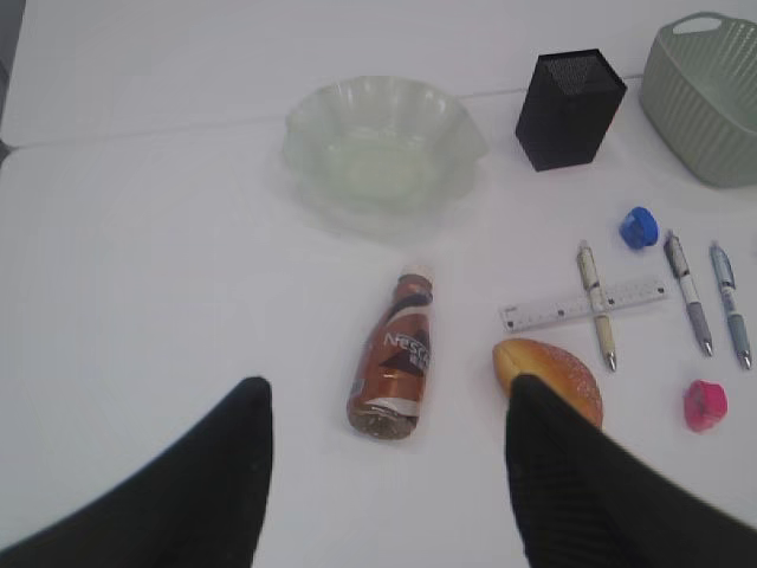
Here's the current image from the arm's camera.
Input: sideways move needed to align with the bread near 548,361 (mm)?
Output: 132 mm to the right
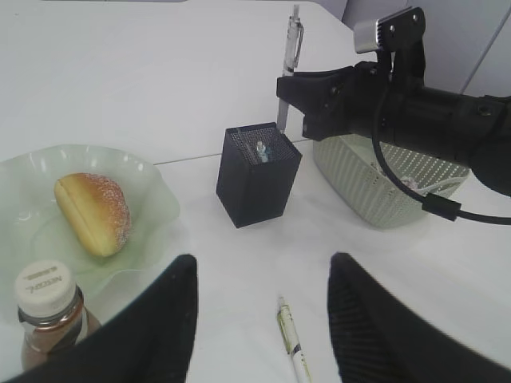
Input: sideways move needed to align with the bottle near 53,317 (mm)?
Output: 126 mm to the left
